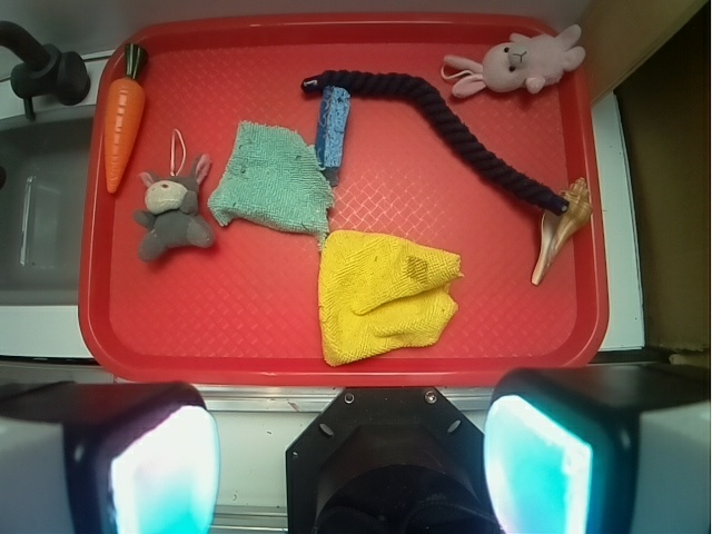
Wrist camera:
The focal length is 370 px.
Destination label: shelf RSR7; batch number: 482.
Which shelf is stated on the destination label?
The destination label states shelf RSR7.
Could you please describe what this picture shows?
The picture shows a red tray beside a grey sink, holding a toy carrot, two small plush animals, two cloths, a dark rope, a blue block-like piece and a seashell, with parts of a gripper at the lower edge.
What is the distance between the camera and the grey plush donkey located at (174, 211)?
0.283 m, roughly.
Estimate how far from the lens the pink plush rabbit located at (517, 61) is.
Around 0.282 m.
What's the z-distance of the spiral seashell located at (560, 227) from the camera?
That's 0.275 m.
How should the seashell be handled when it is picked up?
It should be grasped gently and with light pressure, as a shell may chip or crack.
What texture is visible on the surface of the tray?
The tray surface has a fine, raised crosshatched texture.
